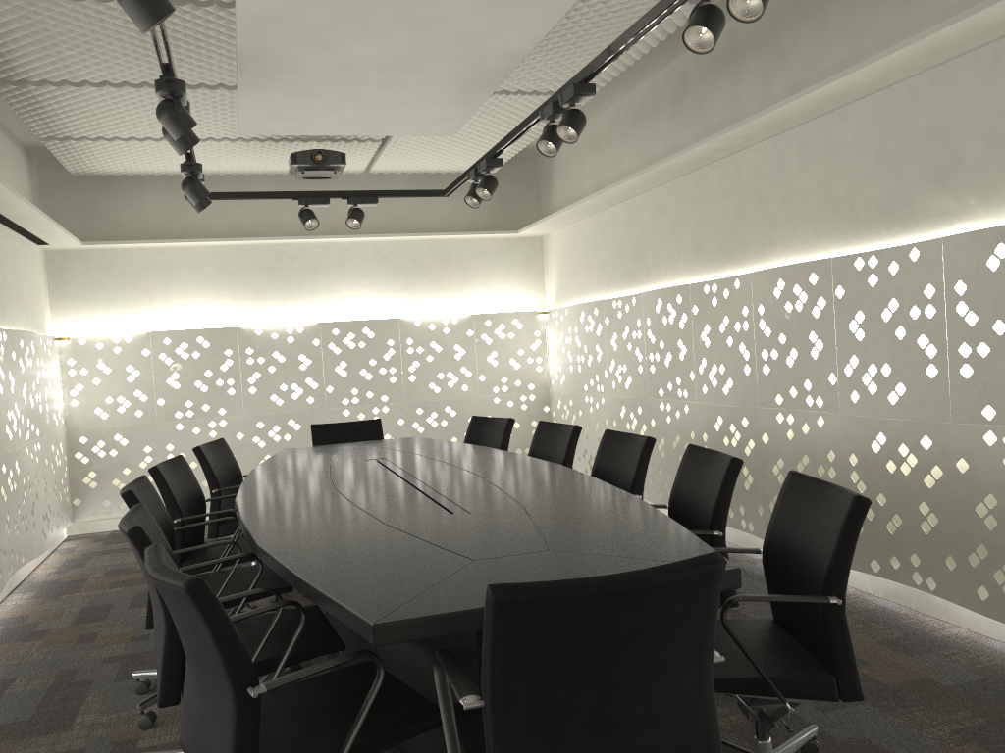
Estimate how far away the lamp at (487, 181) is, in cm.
438.1
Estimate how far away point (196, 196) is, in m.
4.183
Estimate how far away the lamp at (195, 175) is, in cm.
403.2
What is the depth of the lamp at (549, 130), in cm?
346.3
